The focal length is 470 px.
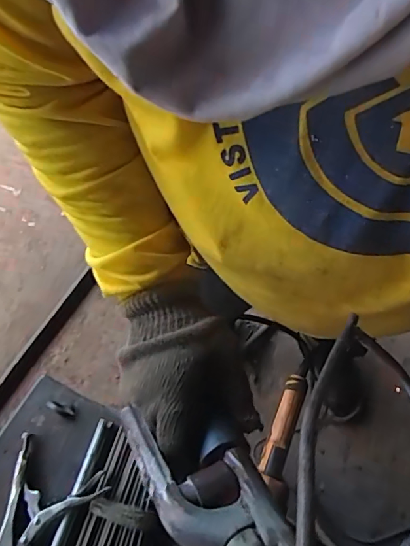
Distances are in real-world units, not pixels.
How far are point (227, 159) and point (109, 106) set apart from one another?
13.1 cm

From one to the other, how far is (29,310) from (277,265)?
111.9 centimetres

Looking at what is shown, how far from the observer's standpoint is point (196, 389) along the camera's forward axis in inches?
13.52

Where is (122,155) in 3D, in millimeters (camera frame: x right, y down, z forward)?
(-60, -88, 351)

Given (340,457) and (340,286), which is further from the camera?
(340,457)

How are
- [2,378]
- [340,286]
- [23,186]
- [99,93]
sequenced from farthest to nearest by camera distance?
[23,186]
[2,378]
[99,93]
[340,286]

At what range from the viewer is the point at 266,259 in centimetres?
27.0

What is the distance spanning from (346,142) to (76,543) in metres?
0.589

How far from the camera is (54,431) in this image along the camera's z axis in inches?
25.76

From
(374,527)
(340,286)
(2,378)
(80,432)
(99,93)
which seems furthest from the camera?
(2,378)

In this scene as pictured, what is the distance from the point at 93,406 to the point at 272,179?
517mm

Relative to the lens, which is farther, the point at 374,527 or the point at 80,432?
the point at 374,527

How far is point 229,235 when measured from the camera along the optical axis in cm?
27.5

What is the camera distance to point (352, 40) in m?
0.125

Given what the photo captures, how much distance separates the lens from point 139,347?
0.364 metres

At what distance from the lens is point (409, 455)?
1.060 meters

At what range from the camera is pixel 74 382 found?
3.934 feet

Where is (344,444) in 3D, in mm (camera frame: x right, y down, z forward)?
(330, 402, 1098)

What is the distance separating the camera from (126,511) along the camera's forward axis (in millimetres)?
601

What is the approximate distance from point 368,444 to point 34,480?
0.768m

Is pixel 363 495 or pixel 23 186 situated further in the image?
pixel 23 186

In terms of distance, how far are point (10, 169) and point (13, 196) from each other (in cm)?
12.8

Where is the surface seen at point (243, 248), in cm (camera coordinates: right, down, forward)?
(2.4, -1.5, 27.4)
